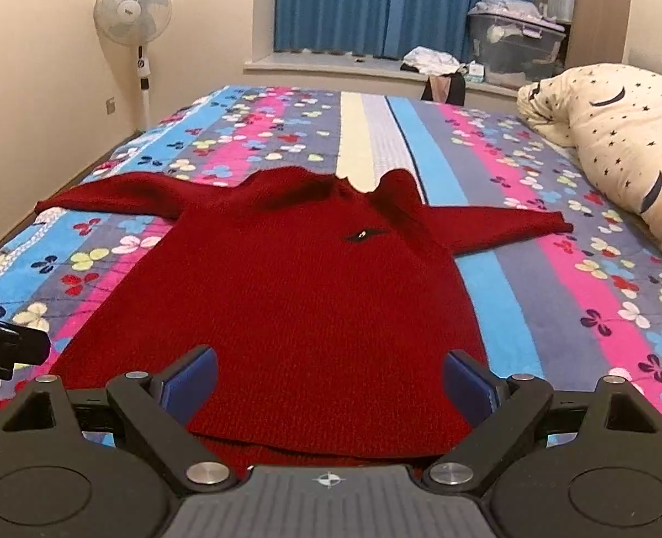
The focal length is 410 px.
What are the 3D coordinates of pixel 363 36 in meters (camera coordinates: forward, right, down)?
(2.514, 0.220, -1.584)

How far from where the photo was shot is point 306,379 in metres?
0.437

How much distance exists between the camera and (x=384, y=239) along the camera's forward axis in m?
0.670

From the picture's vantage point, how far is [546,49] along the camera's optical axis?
6.378 feet

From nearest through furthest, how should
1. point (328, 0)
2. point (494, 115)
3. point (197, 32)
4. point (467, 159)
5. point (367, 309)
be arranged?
point (367, 309) → point (467, 159) → point (494, 115) → point (197, 32) → point (328, 0)

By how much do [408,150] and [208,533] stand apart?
3.866ft

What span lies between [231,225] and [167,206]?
144 millimetres

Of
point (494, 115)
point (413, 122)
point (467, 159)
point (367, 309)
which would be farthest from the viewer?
point (494, 115)

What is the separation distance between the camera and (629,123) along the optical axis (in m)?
0.924

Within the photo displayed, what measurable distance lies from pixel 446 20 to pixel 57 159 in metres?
2.515

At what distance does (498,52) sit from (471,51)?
38.7 cm

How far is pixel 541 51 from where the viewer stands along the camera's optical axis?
6.416ft

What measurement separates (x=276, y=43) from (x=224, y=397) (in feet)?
9.181

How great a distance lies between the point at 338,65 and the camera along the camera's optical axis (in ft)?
7.257

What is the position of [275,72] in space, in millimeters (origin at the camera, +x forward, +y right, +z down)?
(2151, -317, -1110)

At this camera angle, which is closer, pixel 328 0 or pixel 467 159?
pixel 467 159

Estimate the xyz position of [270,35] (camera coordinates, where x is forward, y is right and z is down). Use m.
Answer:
(2.438, -0.407, -1.555)

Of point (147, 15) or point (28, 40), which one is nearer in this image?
point (28, 40)

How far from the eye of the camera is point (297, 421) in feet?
1.293

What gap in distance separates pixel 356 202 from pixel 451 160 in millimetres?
478

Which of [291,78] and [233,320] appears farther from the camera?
[291,78]

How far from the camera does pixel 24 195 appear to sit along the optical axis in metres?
1.420

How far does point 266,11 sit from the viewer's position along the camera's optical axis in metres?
2.248
